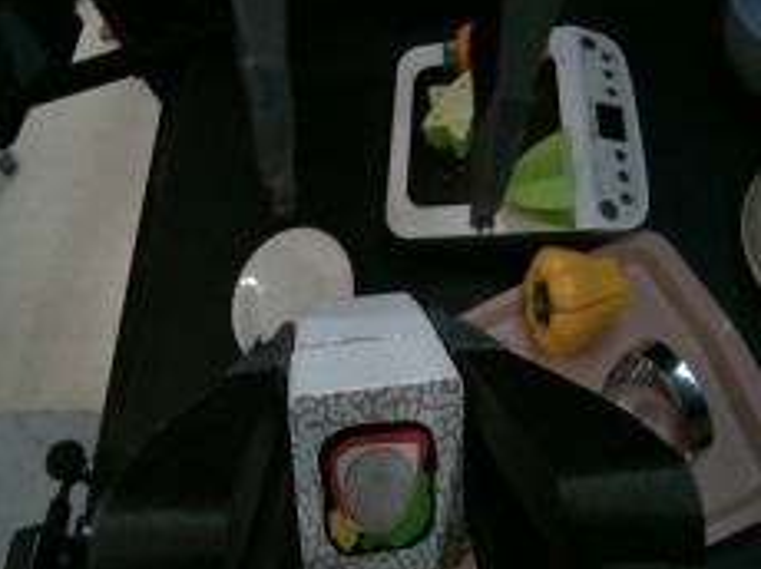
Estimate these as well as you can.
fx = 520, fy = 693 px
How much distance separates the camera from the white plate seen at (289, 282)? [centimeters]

43

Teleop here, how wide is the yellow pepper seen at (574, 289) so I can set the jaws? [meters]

0.06

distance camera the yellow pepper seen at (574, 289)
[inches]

13

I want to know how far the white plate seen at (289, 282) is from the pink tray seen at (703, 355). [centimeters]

29

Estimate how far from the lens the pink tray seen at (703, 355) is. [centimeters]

33

